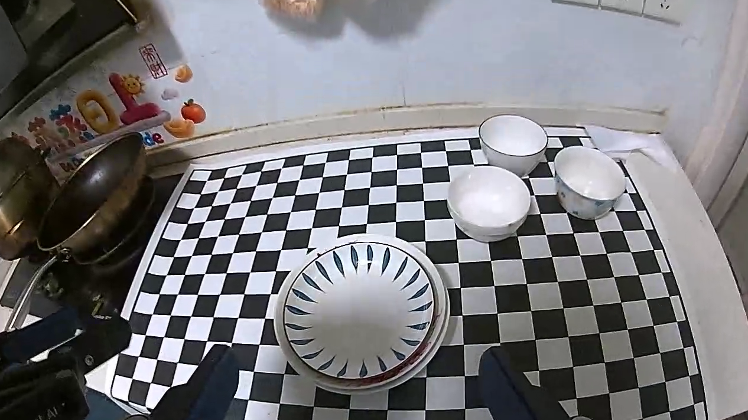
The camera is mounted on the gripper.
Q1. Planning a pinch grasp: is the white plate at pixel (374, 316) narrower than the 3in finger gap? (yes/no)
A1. no

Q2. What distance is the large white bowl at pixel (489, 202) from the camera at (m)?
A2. 0.444m

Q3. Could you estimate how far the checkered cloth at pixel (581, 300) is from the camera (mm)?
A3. 378mm

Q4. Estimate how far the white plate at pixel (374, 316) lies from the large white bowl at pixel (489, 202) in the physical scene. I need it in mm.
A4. 206mm

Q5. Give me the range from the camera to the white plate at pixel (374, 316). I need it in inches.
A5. 16.2in

